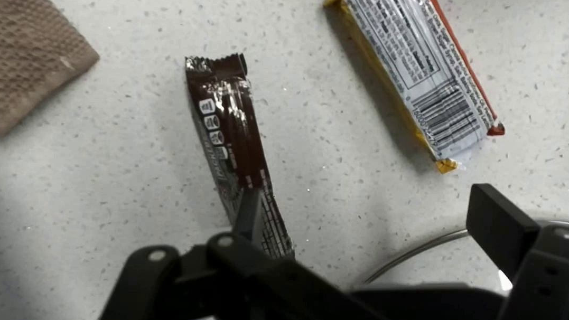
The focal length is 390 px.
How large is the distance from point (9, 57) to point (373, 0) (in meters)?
0.190

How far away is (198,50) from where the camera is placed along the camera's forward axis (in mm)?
219

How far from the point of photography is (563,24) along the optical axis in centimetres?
20.4

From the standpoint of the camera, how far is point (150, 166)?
9.54 inches

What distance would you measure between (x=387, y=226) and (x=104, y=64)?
0.197m

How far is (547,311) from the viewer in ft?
0.244

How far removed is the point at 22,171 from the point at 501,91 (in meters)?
0.294

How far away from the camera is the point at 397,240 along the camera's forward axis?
9.86 inches

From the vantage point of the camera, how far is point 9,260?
269mm

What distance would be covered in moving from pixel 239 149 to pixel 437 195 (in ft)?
0.417

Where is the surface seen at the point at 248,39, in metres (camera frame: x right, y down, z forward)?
(-0.020, -0.067, 0.215)

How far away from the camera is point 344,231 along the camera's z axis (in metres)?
0.250

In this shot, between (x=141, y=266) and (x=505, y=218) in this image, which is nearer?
(x=141, y=266)

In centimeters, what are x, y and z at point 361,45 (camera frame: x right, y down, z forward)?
(4.0, -6.0, 20.0)

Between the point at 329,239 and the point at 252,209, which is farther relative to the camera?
the point at 329,239

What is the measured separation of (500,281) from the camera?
25.6 cm
